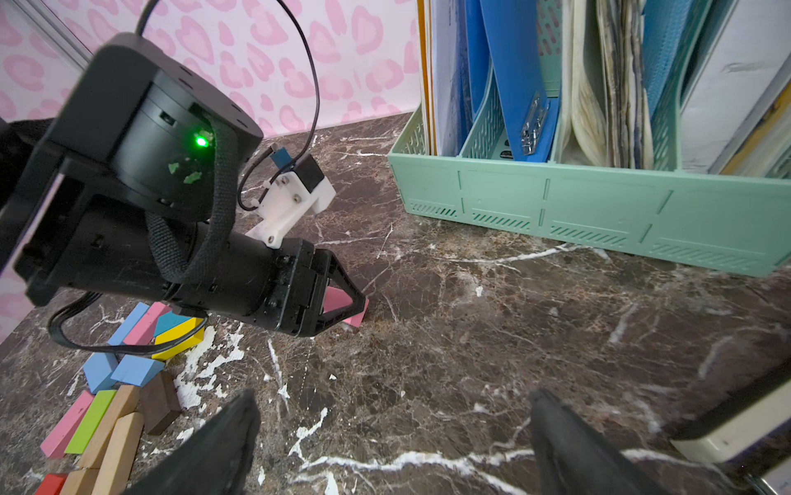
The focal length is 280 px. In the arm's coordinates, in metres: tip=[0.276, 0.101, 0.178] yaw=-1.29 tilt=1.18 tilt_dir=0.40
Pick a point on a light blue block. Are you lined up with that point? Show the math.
Light blue block: pixel (136, 370)
Where the gripper would land if lowered straight down: (454, 459)
Offset right in the picture ≈ -0.380 m
Offset up in the picture ≈ 0.089 m
Picture right, in the arm's axes = (cos(yaw), sin(yaw)) = (cos(-1.29), sin(-1.29)) = (0.277, -0.961)
Picture up, in the arm's axes = (-sin(yaw), cos(yaw)) = (0.961, 0.277)
Move = offset right × picture right + offset up × picture up = -0.380 × (0.277, -0.961) + 0.089 × (0.961, 0.277) = (-0.020, 0.390) m
Goal = tip + move = (0.276, 0.101) + (-0.020, 0.390) = (0.256, 0.491) m
Distance to move = √((-0.020)² + 0.390²) = 0.391 m
Lined up (within 0.02 m)? 0.391 ≥ 0.02, so no
